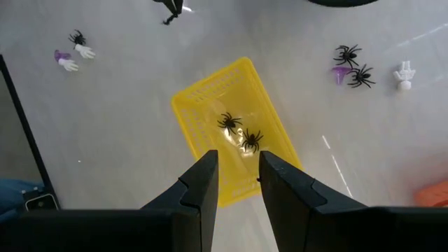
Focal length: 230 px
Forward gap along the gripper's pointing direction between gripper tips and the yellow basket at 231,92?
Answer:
22.5 cm
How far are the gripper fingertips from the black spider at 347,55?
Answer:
25.8 cm
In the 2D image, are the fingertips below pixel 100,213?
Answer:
no
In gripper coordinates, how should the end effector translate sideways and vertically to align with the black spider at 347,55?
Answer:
14.9 cm to the right and 3.7 cm up
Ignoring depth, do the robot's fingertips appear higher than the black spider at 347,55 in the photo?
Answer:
no
